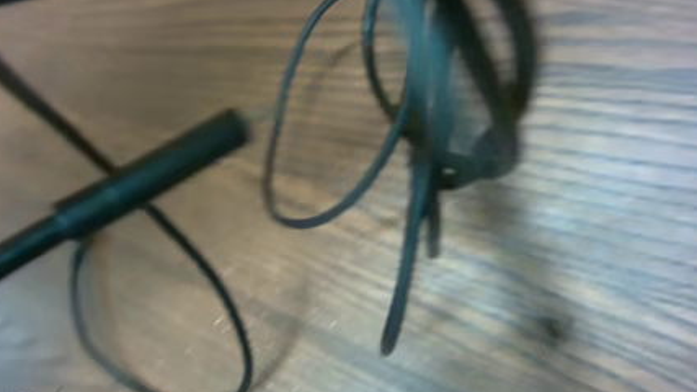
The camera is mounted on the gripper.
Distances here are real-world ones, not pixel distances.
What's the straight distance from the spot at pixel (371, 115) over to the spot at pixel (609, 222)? ~12.9 cm
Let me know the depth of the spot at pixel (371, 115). ~29.1 cm
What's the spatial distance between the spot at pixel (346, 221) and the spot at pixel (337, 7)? ~12.2 cm
